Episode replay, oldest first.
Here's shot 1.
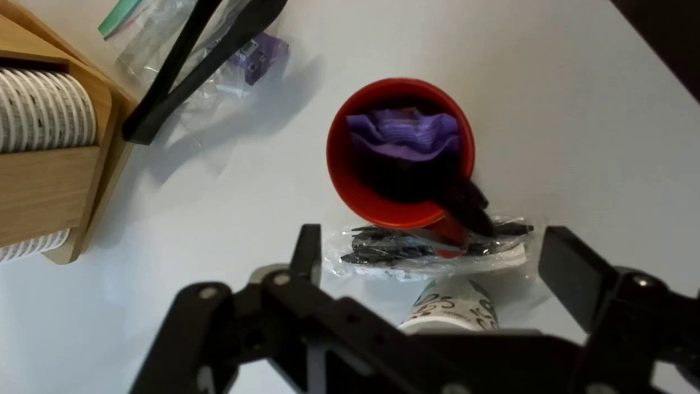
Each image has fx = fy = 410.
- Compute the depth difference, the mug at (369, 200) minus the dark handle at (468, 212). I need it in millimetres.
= 38
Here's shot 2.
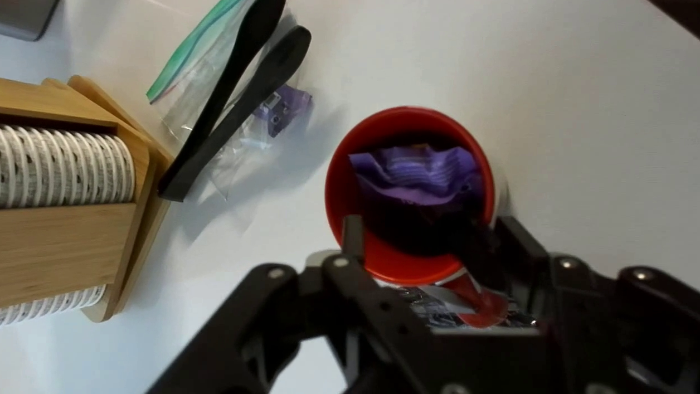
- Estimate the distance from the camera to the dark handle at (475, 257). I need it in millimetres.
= 175
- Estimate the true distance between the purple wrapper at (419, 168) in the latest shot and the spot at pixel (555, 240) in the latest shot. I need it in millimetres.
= 120
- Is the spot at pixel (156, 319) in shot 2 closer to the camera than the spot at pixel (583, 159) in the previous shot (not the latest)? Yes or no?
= No
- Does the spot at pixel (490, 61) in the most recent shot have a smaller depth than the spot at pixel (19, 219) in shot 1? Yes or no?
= Yes
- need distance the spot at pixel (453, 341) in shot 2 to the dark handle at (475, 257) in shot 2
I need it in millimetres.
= 88
